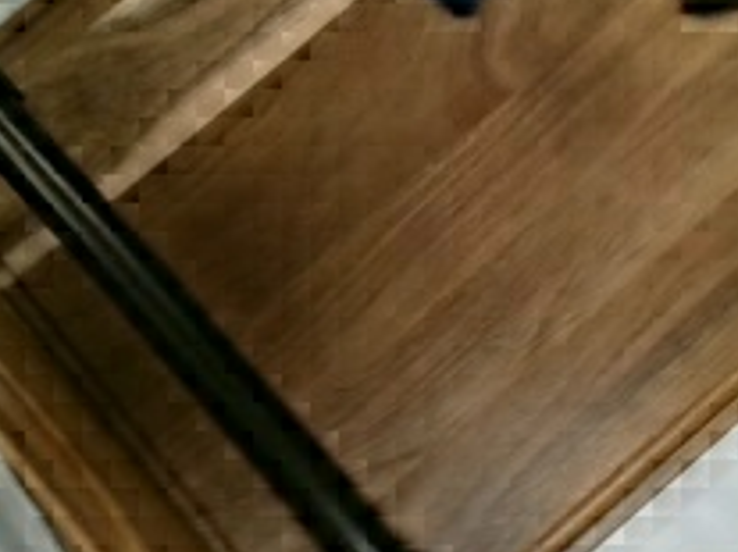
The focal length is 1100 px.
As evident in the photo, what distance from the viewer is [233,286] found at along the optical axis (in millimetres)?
428

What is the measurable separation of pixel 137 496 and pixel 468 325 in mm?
139

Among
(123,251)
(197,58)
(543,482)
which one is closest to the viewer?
(123,251)

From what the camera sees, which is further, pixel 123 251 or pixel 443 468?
pixel 443 468

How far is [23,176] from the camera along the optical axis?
1.198 feet

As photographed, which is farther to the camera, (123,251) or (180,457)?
(180,457)

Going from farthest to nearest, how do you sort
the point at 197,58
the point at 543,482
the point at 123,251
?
the point at 197,58 → the point at 543,482 → the point at 123,251

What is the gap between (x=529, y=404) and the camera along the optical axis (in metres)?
0.415

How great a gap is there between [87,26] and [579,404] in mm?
249

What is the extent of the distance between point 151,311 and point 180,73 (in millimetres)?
131

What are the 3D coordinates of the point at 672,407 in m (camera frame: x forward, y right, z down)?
(0.413, 0.114, 0.050)

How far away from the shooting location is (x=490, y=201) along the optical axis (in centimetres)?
43.1

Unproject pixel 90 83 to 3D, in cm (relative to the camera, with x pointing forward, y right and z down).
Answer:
(44.4, -11.2, -7.8)

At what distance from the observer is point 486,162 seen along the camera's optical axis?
1.423 ft

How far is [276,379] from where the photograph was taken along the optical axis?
0.420 meters

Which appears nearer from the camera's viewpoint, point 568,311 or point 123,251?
point 123,251

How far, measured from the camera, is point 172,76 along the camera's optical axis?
44.5cm

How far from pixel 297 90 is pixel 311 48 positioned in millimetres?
19

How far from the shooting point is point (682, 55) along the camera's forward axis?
43.8cm

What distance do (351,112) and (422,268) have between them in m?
0.070

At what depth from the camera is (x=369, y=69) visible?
1.454ft

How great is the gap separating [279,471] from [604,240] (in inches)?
6.43

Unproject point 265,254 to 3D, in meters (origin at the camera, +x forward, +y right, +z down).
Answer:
(0.430, -0.040, -0.008)
